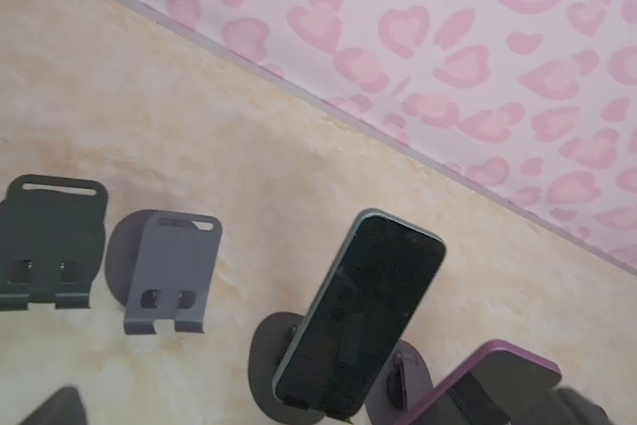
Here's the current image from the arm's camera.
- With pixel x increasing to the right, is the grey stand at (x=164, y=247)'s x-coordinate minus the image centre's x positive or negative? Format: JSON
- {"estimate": "negative"}
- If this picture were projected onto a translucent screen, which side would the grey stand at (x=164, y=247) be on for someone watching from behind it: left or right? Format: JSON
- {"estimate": "right"}
